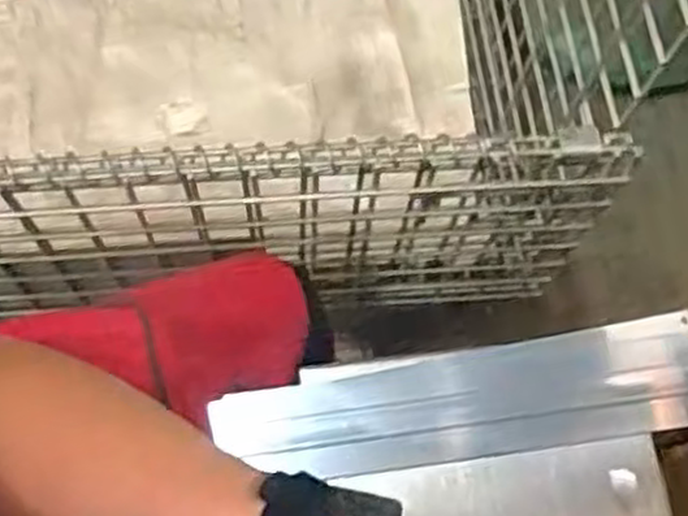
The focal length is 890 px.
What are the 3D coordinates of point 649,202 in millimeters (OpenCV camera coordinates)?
(488, -89, 1441)

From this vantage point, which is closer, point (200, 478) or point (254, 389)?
point (200, 478)

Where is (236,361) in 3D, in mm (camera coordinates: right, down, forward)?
(-71, 68, 586)

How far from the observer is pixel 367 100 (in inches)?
43.83

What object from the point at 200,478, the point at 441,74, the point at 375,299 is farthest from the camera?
the point at 441,74

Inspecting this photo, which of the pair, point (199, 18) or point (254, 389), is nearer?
point (254, 389)

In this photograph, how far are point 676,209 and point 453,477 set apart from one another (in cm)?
98.0

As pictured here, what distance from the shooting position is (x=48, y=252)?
0.805 meters

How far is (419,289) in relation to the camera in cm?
100.3

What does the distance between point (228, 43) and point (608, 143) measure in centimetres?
56.0

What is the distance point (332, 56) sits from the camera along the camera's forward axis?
3.623 ft

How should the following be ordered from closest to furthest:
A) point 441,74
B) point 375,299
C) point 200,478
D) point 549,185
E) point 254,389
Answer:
point 200,478
point 254,389
point 549,185
point 375,299
point 441,74

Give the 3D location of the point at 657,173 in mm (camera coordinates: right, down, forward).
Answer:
(503, -136, 1448)

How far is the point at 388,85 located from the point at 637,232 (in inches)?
22.18

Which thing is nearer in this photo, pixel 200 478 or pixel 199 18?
pixel 200 478

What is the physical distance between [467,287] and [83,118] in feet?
1.629

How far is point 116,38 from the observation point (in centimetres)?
112.3

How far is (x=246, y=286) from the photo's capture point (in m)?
0.620

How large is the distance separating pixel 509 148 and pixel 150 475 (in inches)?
18.16

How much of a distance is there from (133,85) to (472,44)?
42.9cm

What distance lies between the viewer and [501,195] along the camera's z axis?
0.796m

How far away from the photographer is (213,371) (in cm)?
58.3

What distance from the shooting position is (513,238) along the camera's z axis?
88.6cm
